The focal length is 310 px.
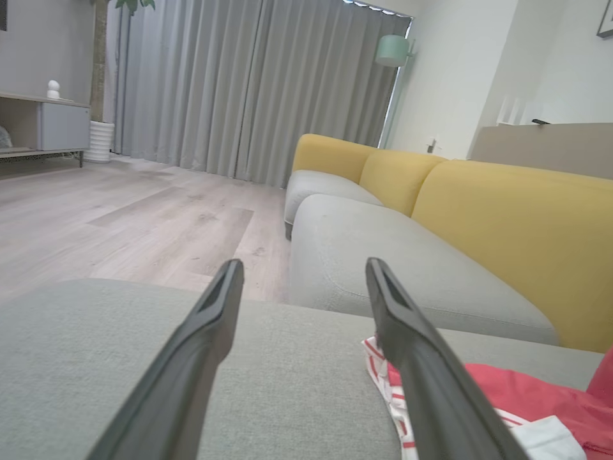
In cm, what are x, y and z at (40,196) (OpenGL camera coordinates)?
(-146.9, 18.7, -166.5)

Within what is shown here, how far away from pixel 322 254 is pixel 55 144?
2332 mm

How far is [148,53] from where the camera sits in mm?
3252

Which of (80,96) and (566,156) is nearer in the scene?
(566,156)

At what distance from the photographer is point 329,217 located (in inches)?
43.41

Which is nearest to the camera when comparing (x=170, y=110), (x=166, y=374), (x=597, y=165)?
(x=166, y=374)

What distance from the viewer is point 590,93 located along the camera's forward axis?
141.0cm

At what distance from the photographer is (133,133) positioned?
343.8 cm

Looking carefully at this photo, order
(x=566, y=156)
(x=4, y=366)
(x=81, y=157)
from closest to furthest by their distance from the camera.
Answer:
(x=4, y=366), (x=566, y=156), (x=81, y=157)

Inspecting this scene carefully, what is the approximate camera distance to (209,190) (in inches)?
106.72

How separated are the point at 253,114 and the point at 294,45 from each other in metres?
0.831

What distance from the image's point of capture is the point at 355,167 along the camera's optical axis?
2818 mm

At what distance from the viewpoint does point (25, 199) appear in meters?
1.573

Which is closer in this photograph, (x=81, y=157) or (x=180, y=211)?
(x=180, y=211)

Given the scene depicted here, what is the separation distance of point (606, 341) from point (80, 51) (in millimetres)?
3765

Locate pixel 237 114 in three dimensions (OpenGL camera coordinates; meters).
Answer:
(-0.766, 1.273, -3.478)

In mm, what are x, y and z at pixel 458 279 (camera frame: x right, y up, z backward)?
(359, -117, -734)

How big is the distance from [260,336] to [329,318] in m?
0.122

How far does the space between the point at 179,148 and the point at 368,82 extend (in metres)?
2.222

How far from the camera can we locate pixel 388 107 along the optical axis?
3580 mm

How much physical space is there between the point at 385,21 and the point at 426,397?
406.7 cm

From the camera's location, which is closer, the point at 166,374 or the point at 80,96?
the point at 166,374

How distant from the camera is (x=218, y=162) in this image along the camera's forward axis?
11.799ft
